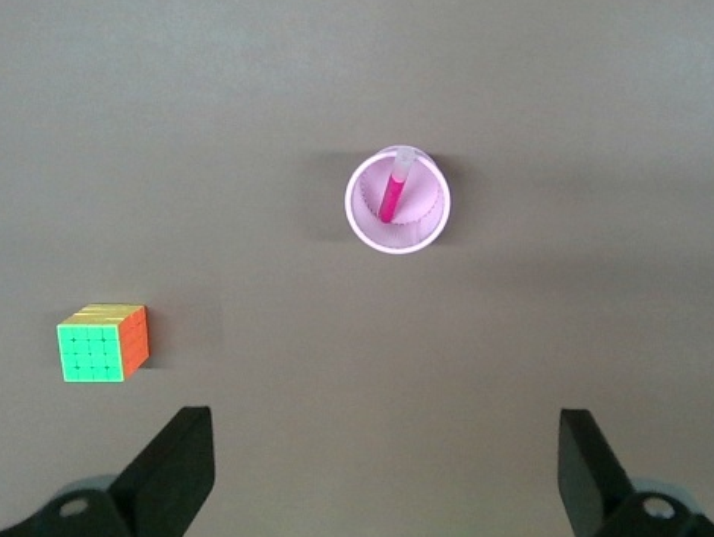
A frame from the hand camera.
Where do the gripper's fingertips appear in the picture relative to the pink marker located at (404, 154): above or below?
below
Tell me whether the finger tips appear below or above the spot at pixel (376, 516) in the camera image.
above
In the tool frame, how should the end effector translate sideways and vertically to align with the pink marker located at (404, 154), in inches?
left by 0.2, up by 3.5
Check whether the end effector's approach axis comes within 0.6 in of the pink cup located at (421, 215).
nope
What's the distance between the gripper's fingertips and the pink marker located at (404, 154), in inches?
13.6
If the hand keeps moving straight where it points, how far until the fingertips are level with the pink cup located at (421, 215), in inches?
17.2
